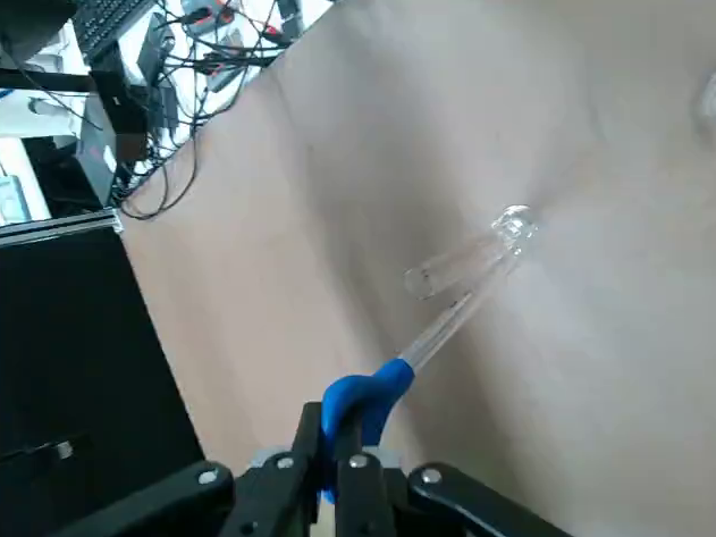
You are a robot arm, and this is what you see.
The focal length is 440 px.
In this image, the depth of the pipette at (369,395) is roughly 6 inches.
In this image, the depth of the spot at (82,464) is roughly 46 inches.
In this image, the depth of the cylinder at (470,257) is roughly 18 inches.
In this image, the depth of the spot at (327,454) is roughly 5 inches.
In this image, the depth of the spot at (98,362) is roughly 49 inches.
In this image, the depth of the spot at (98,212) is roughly 51 inches.
